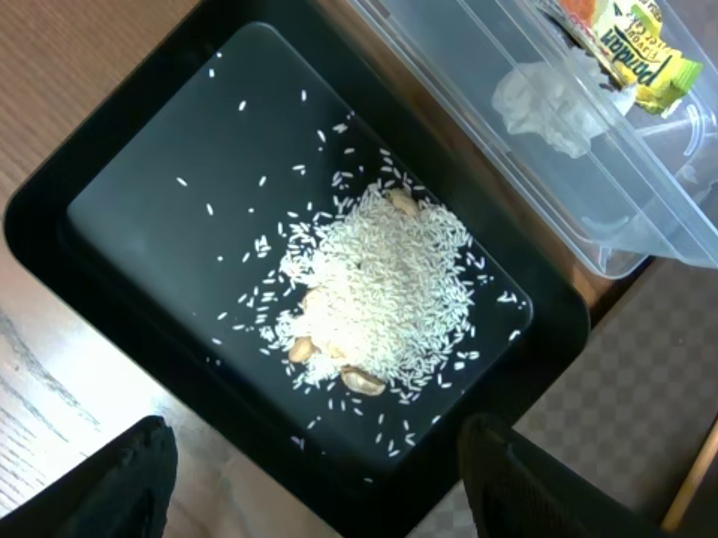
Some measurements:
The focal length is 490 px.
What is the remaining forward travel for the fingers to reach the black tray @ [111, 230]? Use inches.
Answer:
7.1 inches
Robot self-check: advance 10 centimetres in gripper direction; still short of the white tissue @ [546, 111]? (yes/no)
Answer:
Yes
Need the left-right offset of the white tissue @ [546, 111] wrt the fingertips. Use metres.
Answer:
Right by 0.114 metres
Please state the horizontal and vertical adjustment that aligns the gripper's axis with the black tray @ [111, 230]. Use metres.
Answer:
Left by 0.112 metres / down by 0.027 metres
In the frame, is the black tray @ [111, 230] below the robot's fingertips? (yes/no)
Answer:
No
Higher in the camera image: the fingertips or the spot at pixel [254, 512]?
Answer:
The fingertips
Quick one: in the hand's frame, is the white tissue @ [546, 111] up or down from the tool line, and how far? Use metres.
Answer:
Up by 0.038 metres
